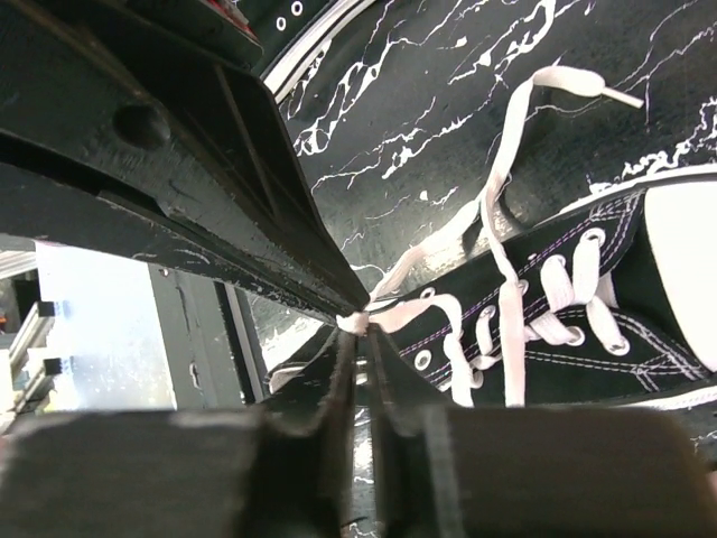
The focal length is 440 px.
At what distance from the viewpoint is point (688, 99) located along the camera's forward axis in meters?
0.183

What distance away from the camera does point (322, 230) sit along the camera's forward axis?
134 millimetres

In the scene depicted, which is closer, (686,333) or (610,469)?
(610,469)

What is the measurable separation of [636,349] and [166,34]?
18.0 cm

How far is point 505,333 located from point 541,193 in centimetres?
8.8

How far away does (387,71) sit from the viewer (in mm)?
288

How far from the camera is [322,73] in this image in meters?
0.329

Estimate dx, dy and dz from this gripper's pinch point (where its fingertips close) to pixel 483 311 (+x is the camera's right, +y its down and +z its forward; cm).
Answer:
(5.3, -0.3, 3.8)

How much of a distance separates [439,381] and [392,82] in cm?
19.9

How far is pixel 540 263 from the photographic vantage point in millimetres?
180

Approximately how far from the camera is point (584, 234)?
6.68 inches

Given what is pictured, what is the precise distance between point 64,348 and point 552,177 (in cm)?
81.5

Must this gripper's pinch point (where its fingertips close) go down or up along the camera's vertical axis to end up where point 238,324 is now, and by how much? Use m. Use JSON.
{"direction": "down", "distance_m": 0.027}

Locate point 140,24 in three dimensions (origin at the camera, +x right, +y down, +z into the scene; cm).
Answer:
(-4.6, -5.1, 8.9)

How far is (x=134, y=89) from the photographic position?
0.077 metres

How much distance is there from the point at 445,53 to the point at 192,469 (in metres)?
0.277

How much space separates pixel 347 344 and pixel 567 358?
0.110 meters

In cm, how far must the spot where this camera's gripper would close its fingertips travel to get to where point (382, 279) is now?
14.0

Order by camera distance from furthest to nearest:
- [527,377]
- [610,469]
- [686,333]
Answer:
[527,377], [686,333], [610,469]

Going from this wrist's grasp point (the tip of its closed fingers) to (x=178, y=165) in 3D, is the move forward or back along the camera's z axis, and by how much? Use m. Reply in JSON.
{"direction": "back", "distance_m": 0.060}

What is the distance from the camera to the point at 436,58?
0.864ft

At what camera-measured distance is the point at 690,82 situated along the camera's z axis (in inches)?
7.18

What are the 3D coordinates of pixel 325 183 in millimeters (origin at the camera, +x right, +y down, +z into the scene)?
(-28, -67, 325)

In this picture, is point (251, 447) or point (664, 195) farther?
point (664, 195)

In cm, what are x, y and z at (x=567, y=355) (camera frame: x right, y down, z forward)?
(8.6, 3.4, 18.3)

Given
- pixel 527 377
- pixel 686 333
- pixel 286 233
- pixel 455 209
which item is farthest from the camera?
pixel 455 209
